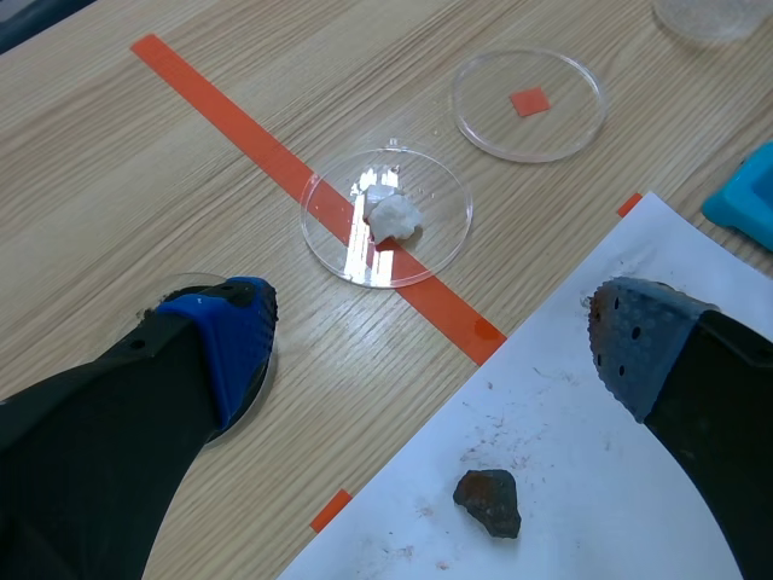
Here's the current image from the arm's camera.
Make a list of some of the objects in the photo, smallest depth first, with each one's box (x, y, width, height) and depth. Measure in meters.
1. blue plastic object: [156, 277, 121, 152], 0.101 m
2. dark brown rock: [453, 470, 69, 69], 0.185 m
3. white paper sheet: [280, 195, 493, 385], 0.197 m
4. orange tape strip: [310, 489, 43, 44], 0.202 m
5. orange tape strip: [132, 35, 374, 330], 0.230 m
6. white rock: [368, 193, 55, 51], 0.243 m
7. white rock: [364, 185, 35, 34], 0.250 m
8. clear petri dish: [301, 139, 171, 149], 0.259 m
9. clear petri dish: [453, 47, 155, 116], 0.296 m

